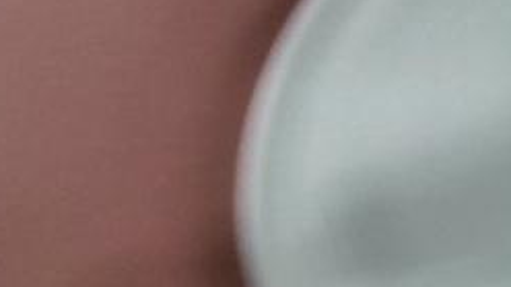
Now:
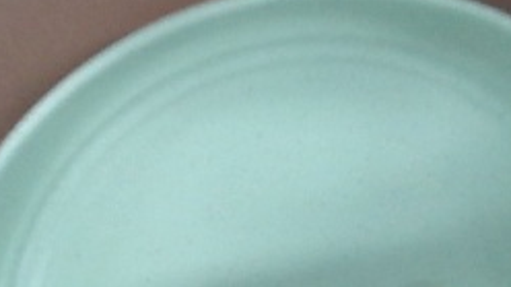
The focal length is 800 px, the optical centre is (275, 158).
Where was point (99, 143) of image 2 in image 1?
[364, 11]
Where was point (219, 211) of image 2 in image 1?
[469, 65]
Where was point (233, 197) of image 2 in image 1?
[481, 50]
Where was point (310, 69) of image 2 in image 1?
out of view
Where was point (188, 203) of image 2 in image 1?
[441, 60]
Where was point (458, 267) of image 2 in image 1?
out of view
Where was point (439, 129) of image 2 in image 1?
out of view
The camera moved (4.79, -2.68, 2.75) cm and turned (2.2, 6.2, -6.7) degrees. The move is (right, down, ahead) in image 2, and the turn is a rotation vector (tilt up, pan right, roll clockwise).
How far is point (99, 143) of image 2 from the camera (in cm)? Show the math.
In image 1: (364, 11)
Lens distortion: small
Without the rotation = (364, 11) rotated by (-2.2, -6.2, 6.7) degrees = (291, 50)
Parallax in x = 291 − 99 = 192 px
Pixels from centre = 291 − 275 = 16 px
Depth = (focal length × move right − pixels from centre × move ahead) ÷ parallax = (800 × 4.79 − 16 × 2.75) ÷ 192 = (3832 − 44) ÷ 192 = 3788 ÷ 192 = 19.7 cm
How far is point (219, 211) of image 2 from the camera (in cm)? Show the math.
In image 1: (469, 65)
Lens distortion: small
Without the rotation = (469, 65) rotated by (-2.2, -6.2, 6.7) degrees = (387, 115)
Parallax in x = 387 − 219 = 168 px
Pixels from centre = 387 − 275 = 112 px
Depth = (focal length × move right − pixels from centre × move ahead) ÷ parallax = (800 × 4.79 − 112 × 2.75) ÷ 168 = (3832 − 308) ÷ 168 = 3524 ÷ 168 = 21.0 cm
